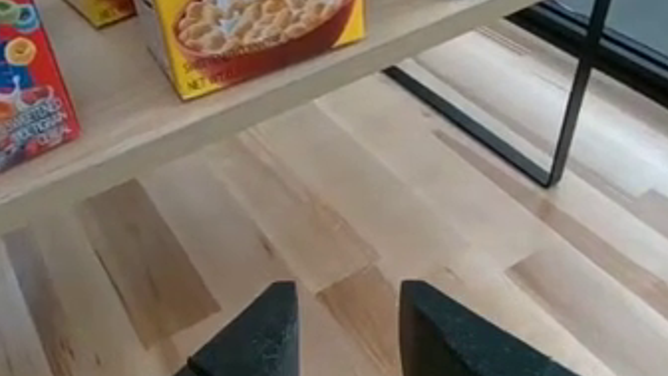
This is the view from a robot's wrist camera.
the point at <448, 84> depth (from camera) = 475 millimeters.
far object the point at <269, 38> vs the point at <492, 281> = The point at <492, 281>.
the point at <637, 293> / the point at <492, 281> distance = 72 millimeters.
